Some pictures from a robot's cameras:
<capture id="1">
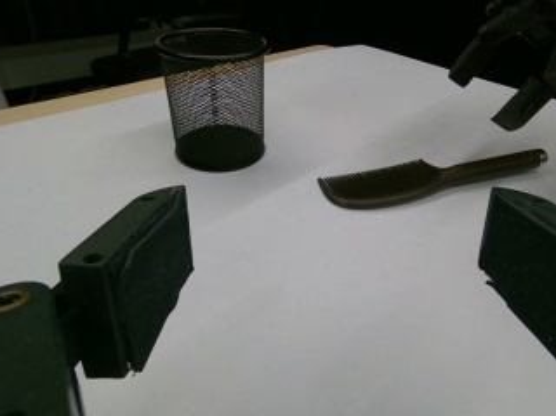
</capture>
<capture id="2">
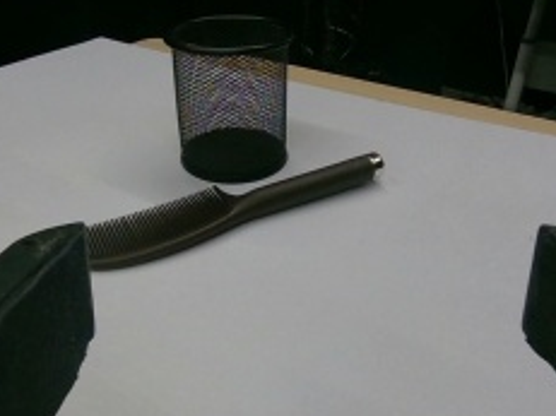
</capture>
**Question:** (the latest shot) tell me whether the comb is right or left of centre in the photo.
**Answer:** left

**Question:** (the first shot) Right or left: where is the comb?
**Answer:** right

